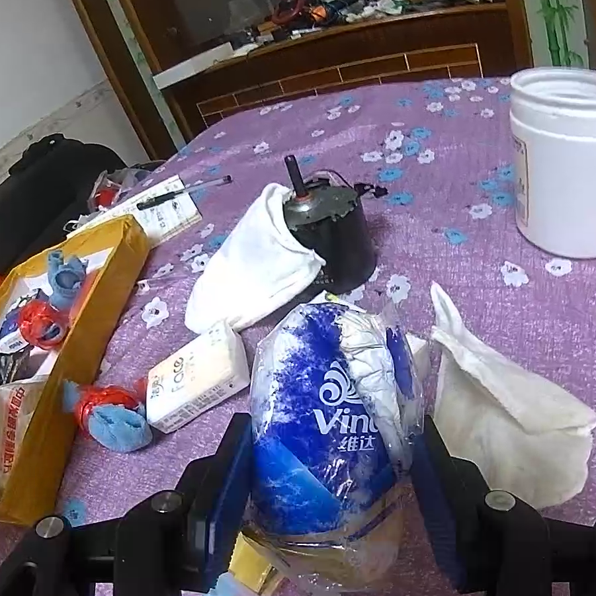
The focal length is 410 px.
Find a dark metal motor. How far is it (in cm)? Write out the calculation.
Position in the image: (329, 235)
Endpoints: (285, 221), (369, 232)
Size in pixels = sqrt((369 - 285)**2 + (232 - 221)**2) = 85 px
Real size ~ 5.4 cm
Distance = focal length * real size / size in pixels = 410 * 5.4 / 85 = 26.0 cm
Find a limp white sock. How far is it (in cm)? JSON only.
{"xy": [253, 261], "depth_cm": 25.1}
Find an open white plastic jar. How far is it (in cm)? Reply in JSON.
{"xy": [573, 162], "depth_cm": 18.2}
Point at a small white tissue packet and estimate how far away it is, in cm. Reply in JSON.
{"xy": [196, 383], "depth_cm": 21.4}
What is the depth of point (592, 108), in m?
0.16
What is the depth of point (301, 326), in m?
0.12
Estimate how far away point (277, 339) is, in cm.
11.7
